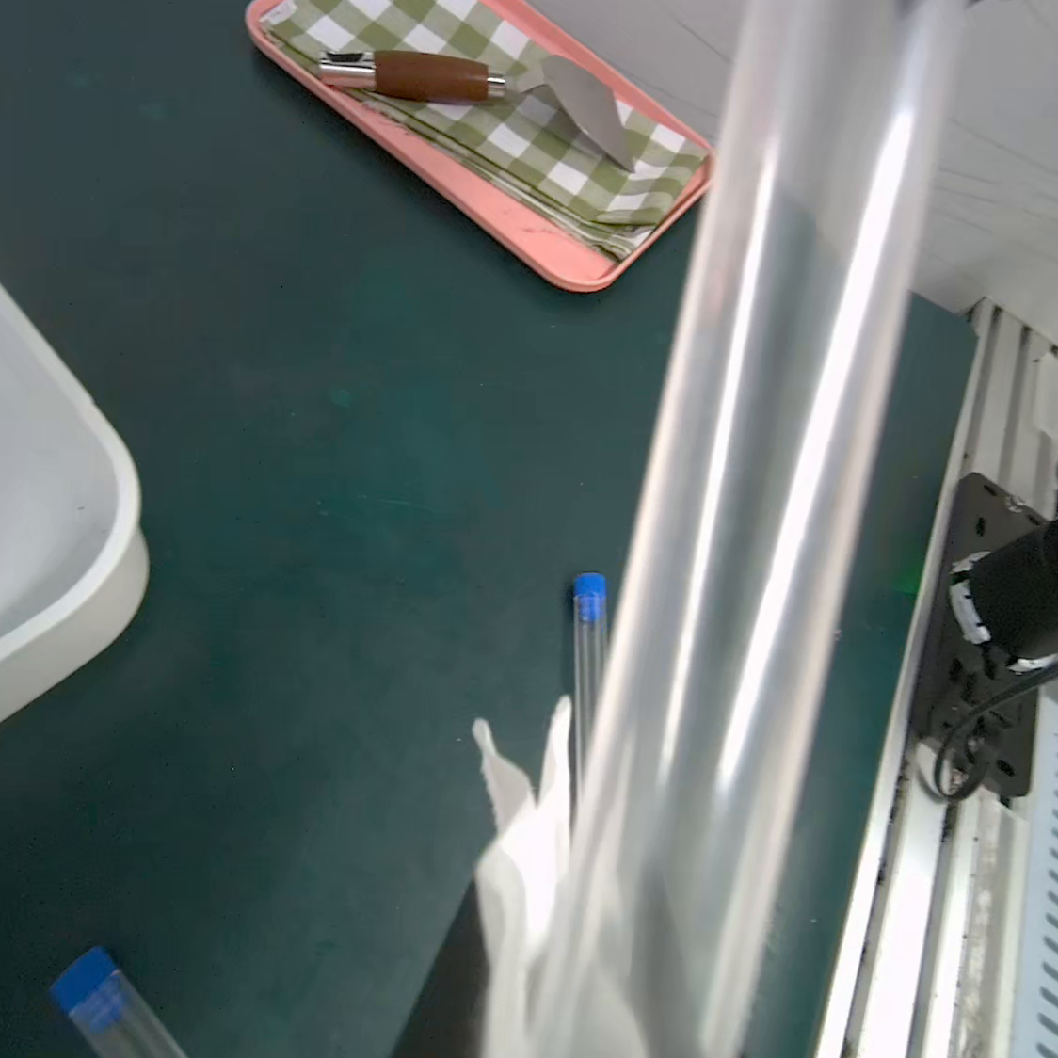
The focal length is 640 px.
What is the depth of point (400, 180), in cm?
41.7
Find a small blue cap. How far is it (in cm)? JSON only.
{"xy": [91, 971], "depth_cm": 20.8}
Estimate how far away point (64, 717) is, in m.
0.241
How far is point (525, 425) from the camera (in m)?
0.361
